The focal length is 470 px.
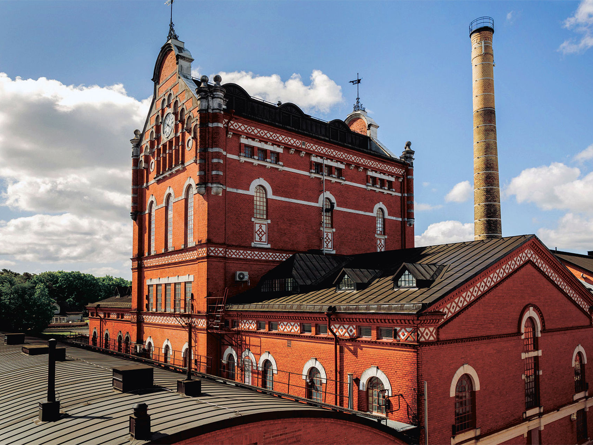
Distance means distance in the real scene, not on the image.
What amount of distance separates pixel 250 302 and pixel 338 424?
12756 millimetres

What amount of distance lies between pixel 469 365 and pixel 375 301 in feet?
14.5

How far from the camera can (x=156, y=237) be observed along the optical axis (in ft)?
114

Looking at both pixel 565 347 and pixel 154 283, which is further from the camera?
pixel 154 283

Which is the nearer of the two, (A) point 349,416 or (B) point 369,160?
(A) point 349,416

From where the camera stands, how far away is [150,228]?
35.7 m

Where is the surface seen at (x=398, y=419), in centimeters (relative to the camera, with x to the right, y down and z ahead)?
(370, 713, 1691)

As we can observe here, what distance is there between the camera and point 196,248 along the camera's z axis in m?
28.6

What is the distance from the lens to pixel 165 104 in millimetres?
33819

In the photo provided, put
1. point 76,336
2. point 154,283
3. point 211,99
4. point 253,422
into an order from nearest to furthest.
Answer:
1. point 253,422
2. point 211,99
3. point 154,283
4. point 76,336

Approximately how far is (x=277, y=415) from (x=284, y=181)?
1992 cm

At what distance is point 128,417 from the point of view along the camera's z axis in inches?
491

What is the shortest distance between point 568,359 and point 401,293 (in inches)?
468

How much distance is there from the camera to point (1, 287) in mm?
61088

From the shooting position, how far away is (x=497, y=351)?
65.1 feet

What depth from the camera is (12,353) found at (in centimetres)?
2542

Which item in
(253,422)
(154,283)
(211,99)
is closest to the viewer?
(253,422)

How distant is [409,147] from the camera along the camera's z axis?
39687mm

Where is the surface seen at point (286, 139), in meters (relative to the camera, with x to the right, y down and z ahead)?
(-0.70, -5.57, 31.50)

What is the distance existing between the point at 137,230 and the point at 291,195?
1379 cm

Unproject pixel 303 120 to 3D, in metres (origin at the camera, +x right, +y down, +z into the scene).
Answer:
(0.50, -7.36, 33.78)

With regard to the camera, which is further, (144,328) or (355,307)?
(144,328)

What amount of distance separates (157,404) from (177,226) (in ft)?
63.2
